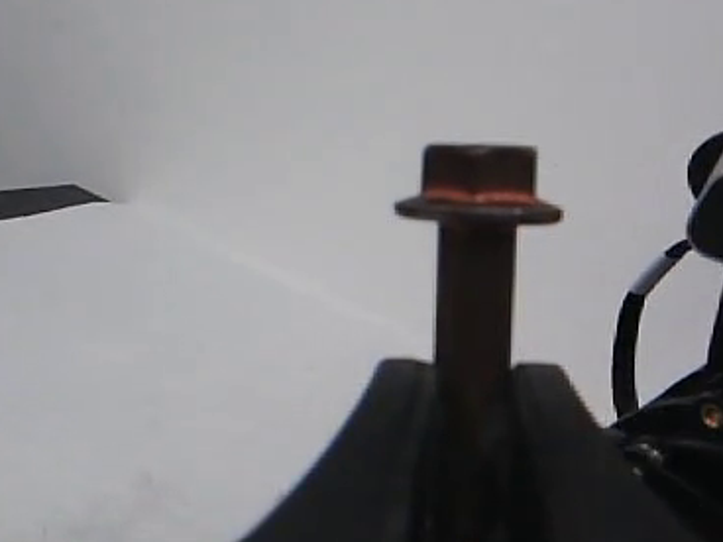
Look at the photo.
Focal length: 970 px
> Judge whether the spot at column 266, row 230 lies more than 2000 mm away from the camera.
Options: Yes | No
No
> whats closer to the camera the spot at column 169, row 57 or the spot at column 301, row 429
Options: the spot at column 301, row 429 | the spot at column 169, row 57
the spot at column 301, row 429
> Need to know the nearer one: the spot at column 541, row 252 or the spot at column 144, row 419.
Options: the spot at column 541, row 252 | the spot at column 144, row 419
the spot at column 144, row 419
> Tell me how far into the scene the spot at column 690, row 95 sits, measured from the camera.
Options: 670 mm | 364 mm
670 mm
> the camera and the spot at column 354, row 101 more than 400 mm apart?
Options: Yes | No
Yes
